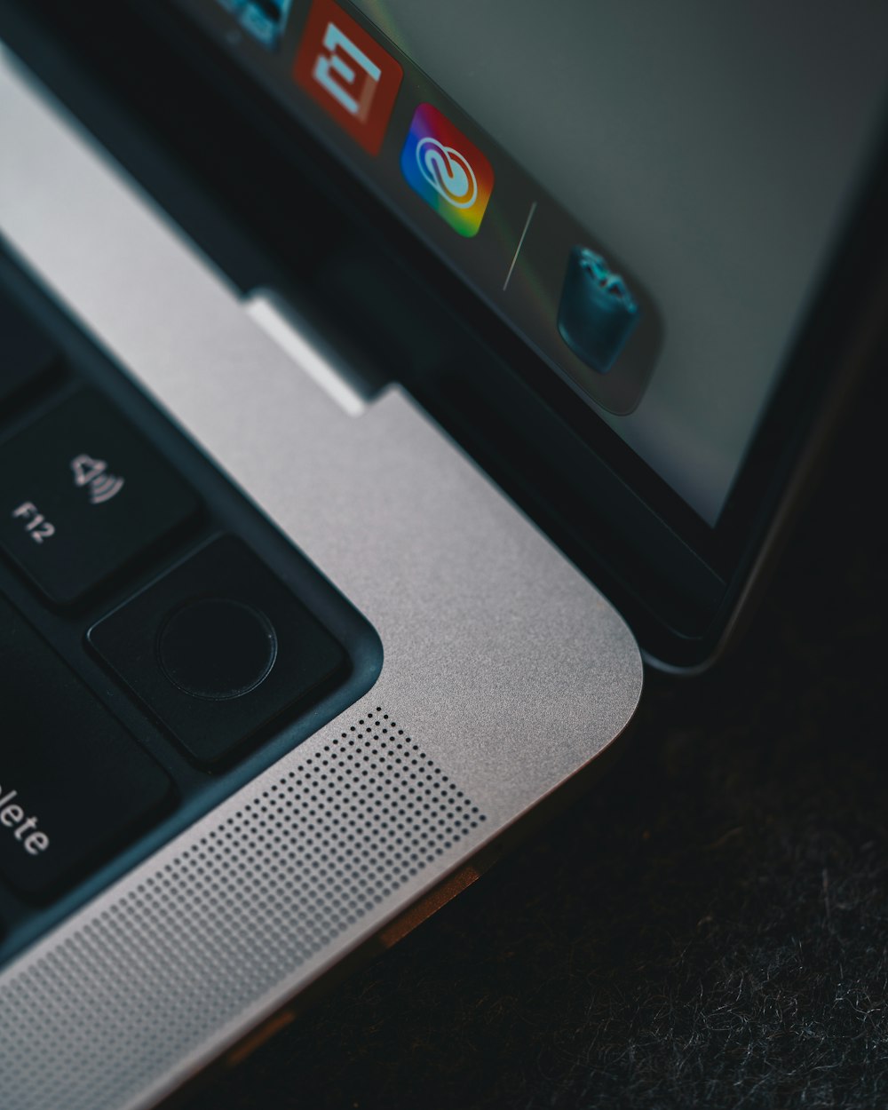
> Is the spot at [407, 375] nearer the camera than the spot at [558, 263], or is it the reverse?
spot at [558, 263]
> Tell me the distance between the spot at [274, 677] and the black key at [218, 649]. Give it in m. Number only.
0.005
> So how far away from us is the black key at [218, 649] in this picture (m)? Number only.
0.144
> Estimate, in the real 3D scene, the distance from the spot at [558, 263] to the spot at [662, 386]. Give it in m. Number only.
0.013
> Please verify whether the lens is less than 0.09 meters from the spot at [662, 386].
Nope.
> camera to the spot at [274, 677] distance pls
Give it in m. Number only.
0.143
